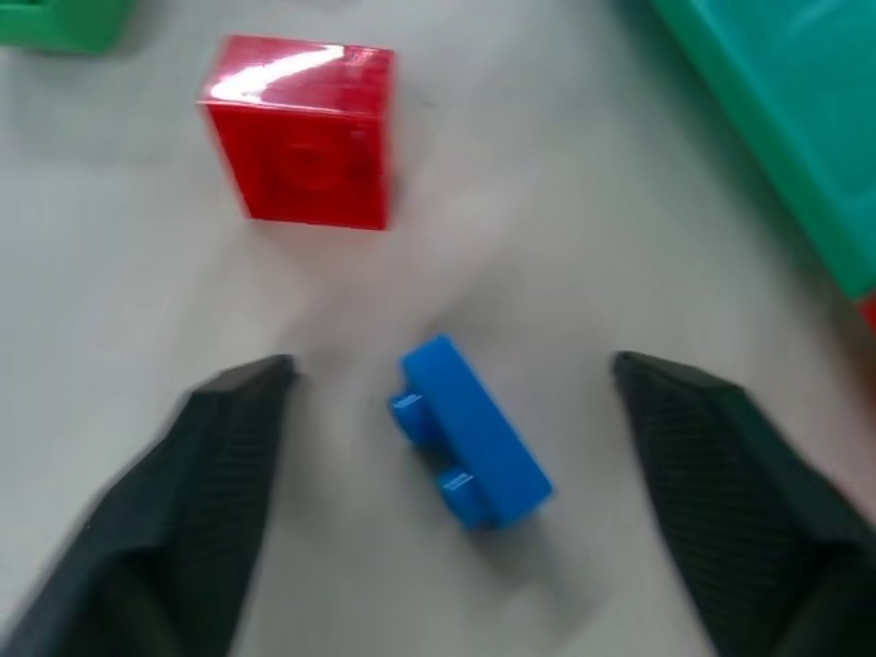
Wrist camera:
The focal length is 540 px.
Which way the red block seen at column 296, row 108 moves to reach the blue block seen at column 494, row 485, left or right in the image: right.
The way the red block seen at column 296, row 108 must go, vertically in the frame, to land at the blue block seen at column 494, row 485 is down.
